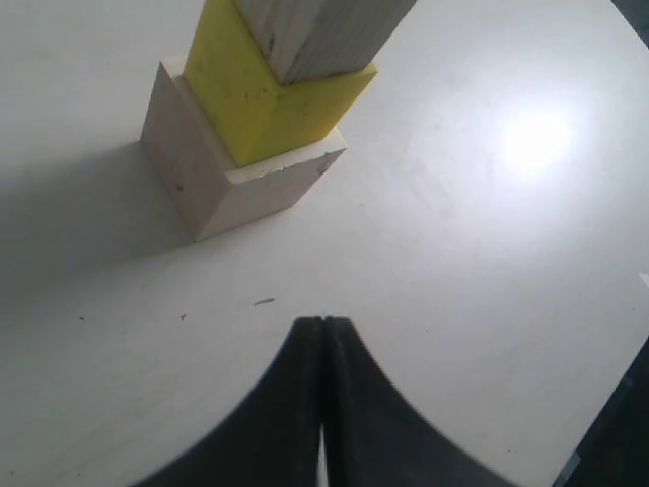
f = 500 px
What is the depth value of the yellow cube?
=> 21.1 centimetres
What's the camera's distance to the pale cube at (258, 196)?
=> 28.6 centimetres
Calculate the distance from the spot at pixel (606, 105) to the spot at pixel (304, 260).
=> 49.3 centimetres
distance from camera to the tan cube at (319, 35)?
=> 18.8 centimetres
